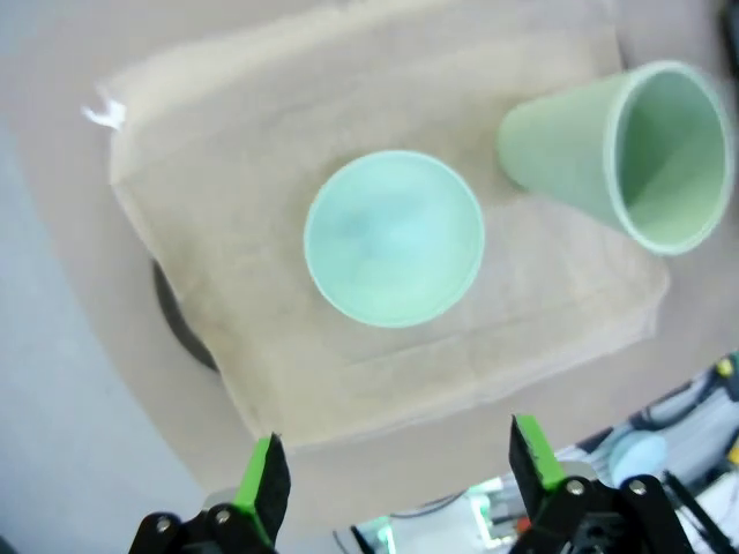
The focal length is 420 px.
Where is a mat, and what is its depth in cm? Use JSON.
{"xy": [230, 137], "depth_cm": 27.6}
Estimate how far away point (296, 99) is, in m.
0.274
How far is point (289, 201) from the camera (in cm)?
30.1
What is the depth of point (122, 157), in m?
0.266
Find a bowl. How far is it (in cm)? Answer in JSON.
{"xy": [393, 238], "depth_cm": 29.6}
